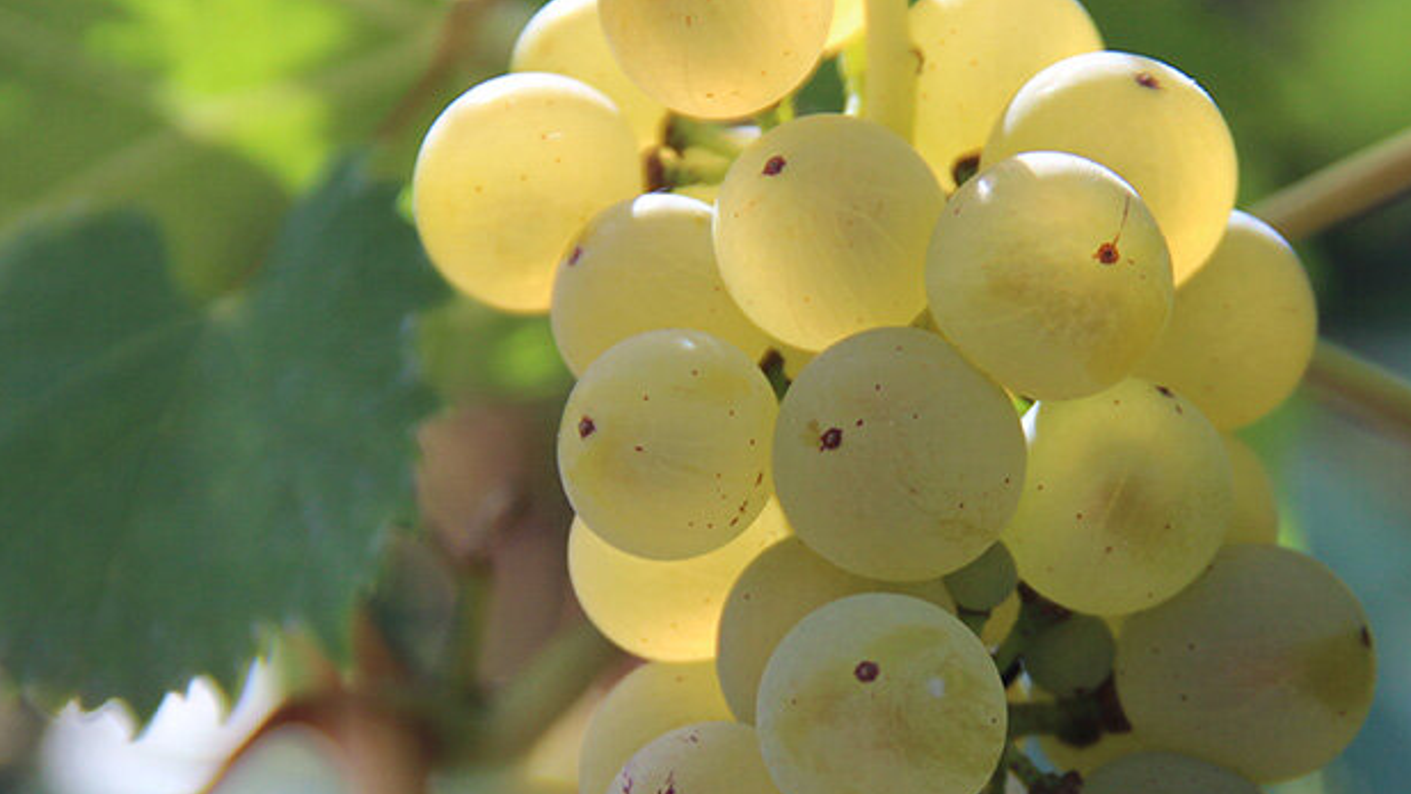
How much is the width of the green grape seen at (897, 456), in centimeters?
1.6 cm
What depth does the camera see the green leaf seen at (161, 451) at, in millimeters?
219 mm
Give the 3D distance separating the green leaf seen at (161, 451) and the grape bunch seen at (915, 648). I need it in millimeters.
87 mm
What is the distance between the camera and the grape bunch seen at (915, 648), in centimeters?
16.0 cm
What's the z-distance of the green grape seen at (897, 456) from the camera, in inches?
6.4 in
